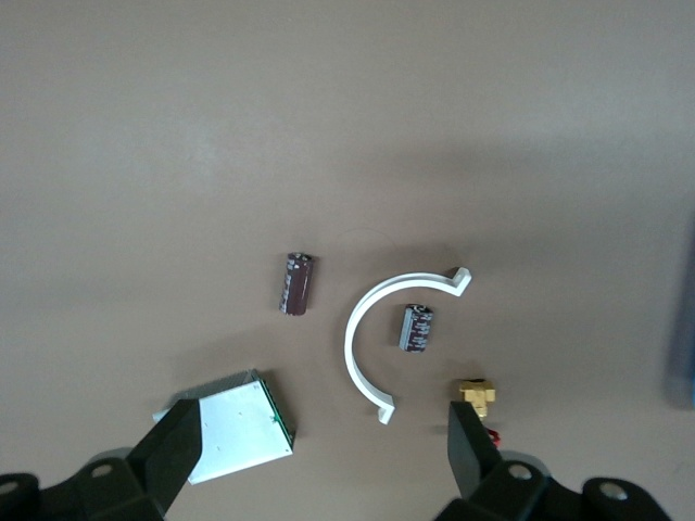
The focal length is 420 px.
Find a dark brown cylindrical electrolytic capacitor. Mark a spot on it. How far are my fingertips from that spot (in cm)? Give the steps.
Where the fingertips would meet: at (324, 424), depth ~ 16.4 cm
Dark brown cylindrical electrolytic capacitor: at (300, 263), depth ~ 43.1 cm
Forward = object depth - fingertip depth = 43.1 - 16.4 = 26.7 cm
Right of the fingertips ~ -4.1 cm
Down from the fingertips ~ -6.4 cm
Distance = sqrt(forward**2 + right**2 + down**2) = sqrt(26.7**2 + (-4.1)**2 + (-6.4)**2) = 27.8 cm
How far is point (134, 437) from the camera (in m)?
0.51
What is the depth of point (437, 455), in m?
0.52
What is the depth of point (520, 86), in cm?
41.4
